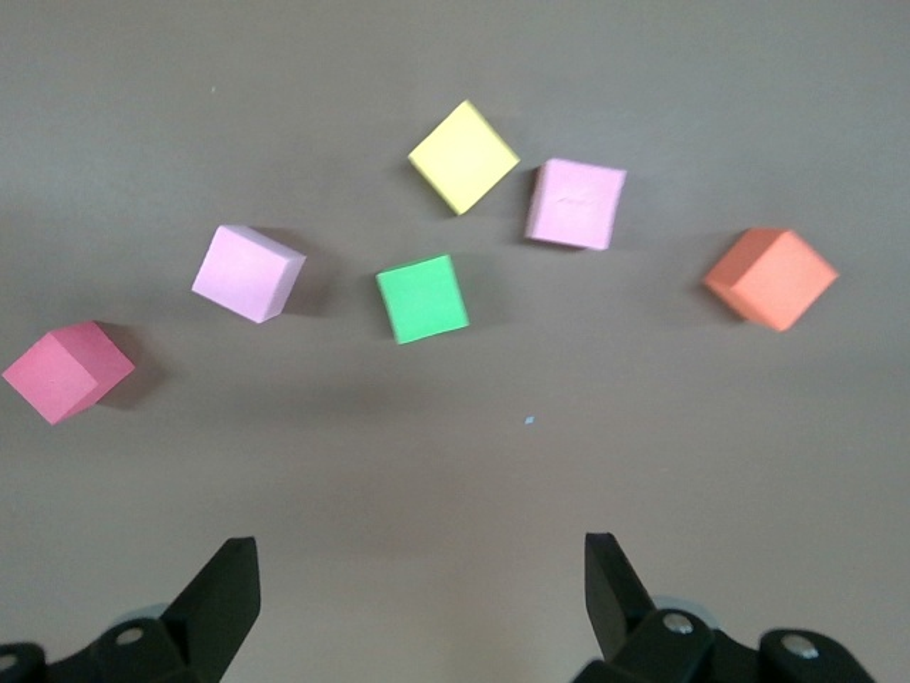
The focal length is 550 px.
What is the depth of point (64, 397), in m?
0.461
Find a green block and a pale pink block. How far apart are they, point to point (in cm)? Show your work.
Green block: pixel (421, 292), depth ≈ 44.9 cm
Pale pink block: pixel (576, 195), depth ≈ 43.2 cm
Gap across the image ≈ 14.4 cm
Depth gap = 44.9 - 43.2 = 1.7 cm
Distance = sqrt(gap across the image^2 + depth gap^2) = sqrt(14.4^2 + 1.7^2) = 14.5 cm
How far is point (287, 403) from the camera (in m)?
0.531
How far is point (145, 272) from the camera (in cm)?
50.4
